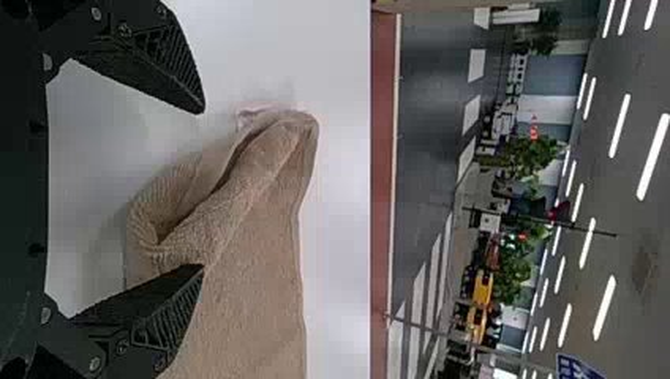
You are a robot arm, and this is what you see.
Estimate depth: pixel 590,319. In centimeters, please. About 662.0cm.
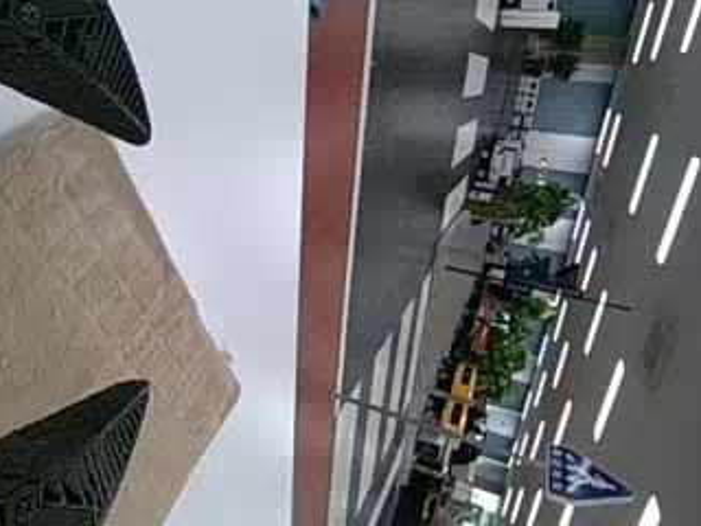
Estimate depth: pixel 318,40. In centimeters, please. About 227.5cm.
